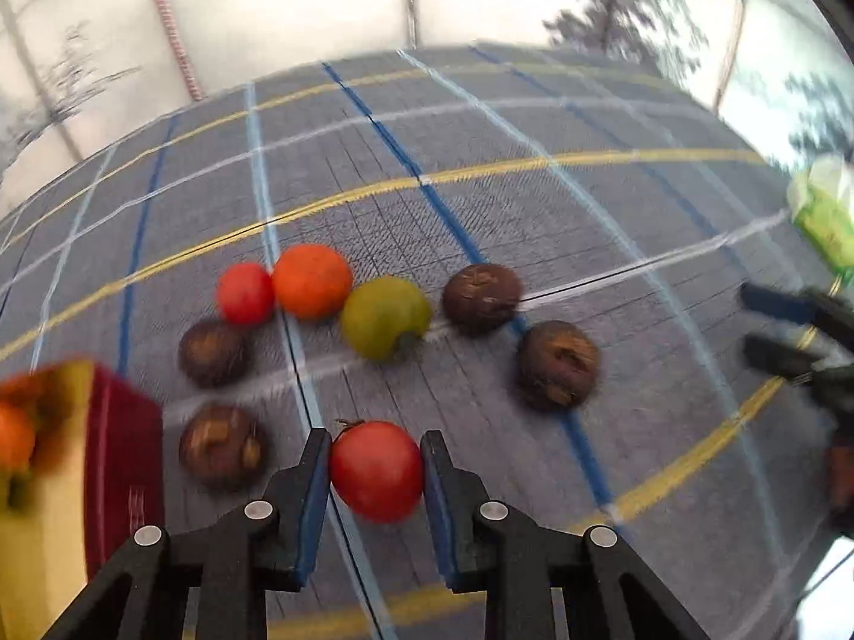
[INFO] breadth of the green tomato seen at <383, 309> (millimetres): 35
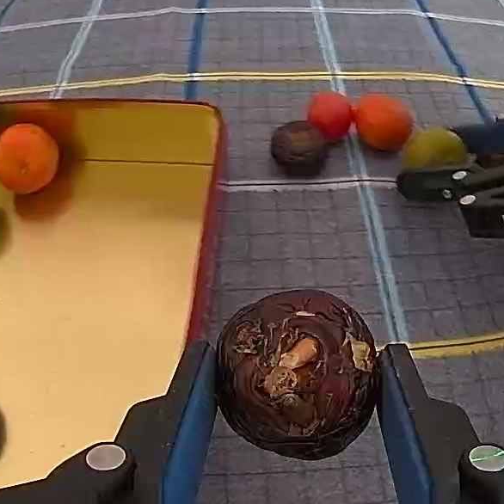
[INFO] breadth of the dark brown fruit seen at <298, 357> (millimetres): 34
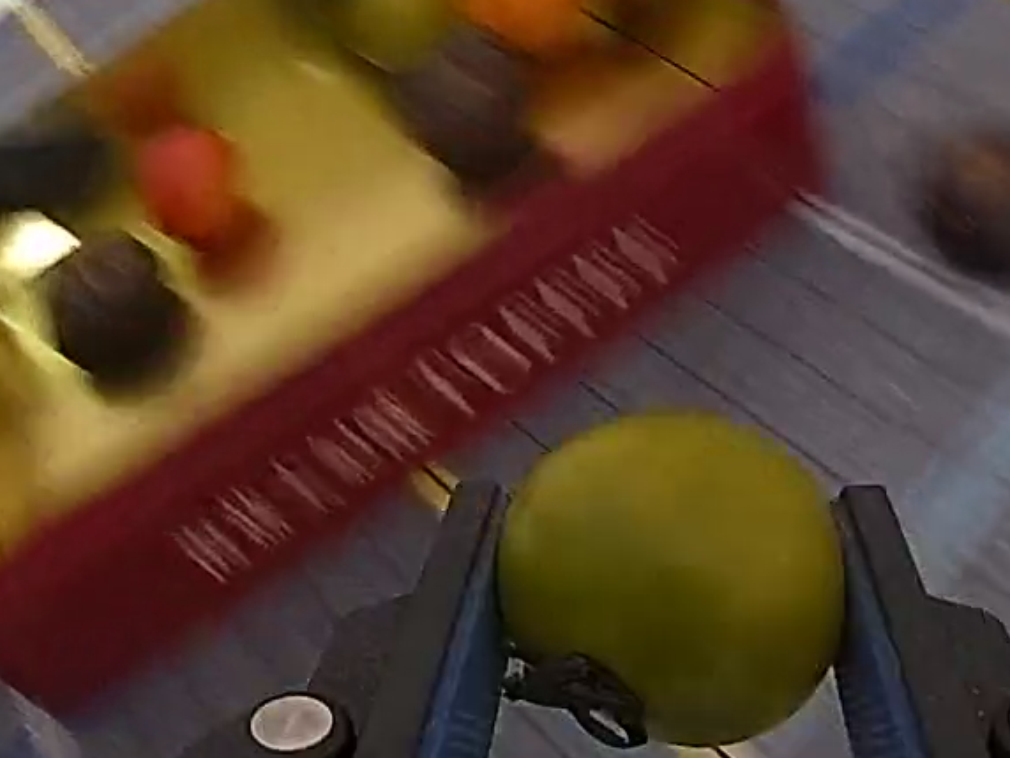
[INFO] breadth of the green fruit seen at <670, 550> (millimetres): 35
